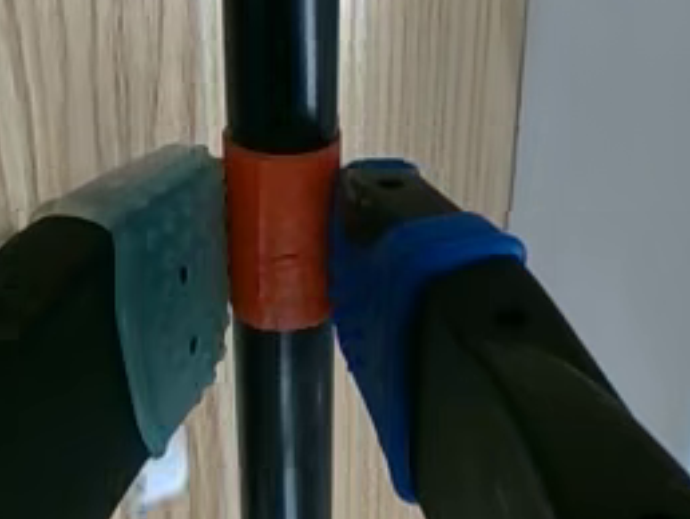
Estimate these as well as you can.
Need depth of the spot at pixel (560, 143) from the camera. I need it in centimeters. Roughly 25.5 cm.
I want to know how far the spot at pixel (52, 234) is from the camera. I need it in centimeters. 9.4 cm.
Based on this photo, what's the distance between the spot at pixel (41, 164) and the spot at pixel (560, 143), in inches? Just about 4.8 in.
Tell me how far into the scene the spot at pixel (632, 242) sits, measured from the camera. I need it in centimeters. Somewhere near 23.8 cm.
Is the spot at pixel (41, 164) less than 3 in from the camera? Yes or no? no
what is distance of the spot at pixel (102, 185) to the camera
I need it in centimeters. 10.2 cm.
